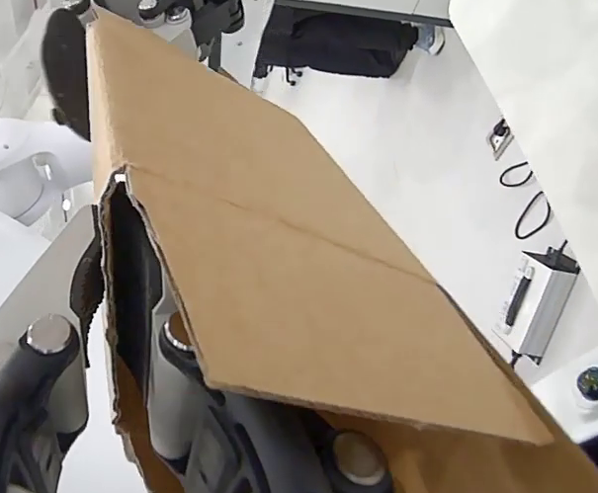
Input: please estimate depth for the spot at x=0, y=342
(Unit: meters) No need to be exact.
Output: 0.08 metres.
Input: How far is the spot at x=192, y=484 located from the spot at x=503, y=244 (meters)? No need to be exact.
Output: 1.72 metres.
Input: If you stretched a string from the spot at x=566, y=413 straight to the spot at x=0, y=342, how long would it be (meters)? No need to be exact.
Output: 0.93 metres.
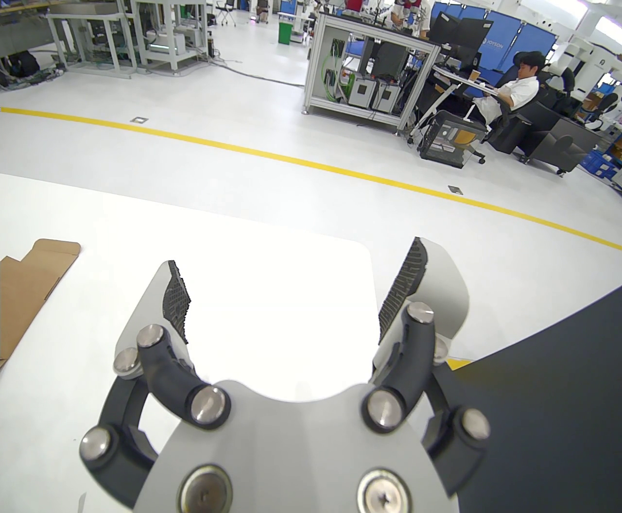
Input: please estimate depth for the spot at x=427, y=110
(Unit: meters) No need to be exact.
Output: 2.40 metres.
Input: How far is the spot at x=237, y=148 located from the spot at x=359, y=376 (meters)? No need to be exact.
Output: 1.98 metres.
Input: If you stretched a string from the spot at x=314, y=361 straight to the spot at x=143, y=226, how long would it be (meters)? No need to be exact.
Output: 0.36 metres.
